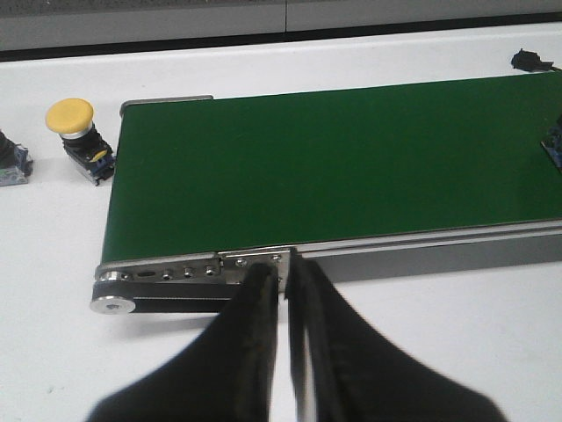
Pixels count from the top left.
Q1. Guess how far the white bench @ <53, 246> is from the lens. No need to be exact. Reply in plain English.
A1. It's about 0.37 m away.

Q2. Work out how far the yellow button @ <76, 139> is from the camera's viewpoint. No need to be exact. Reply in plain English.
A2. Depth: 0.37 m.

Q3. Please tell me the depth of point <91, 98> as seen from the camera. No need to be exact. Reply in plain English.
A3. I'd say 0.48 m.

Q4. If you measured from the camera, would point <212, 295> or point <75, 292> be closer? Reply in plain English.
A4. That's point <212, 295>.

Q5. Which of point <109, 308> or point <309, 79> is the shorter distance from the camera? Reply in plain English.
A5. Point <109, 308> is closer.

Q6. distance camera point <214, 154>
No need to be exact. Reply in plain English.
A6. It's 0.34 m away.

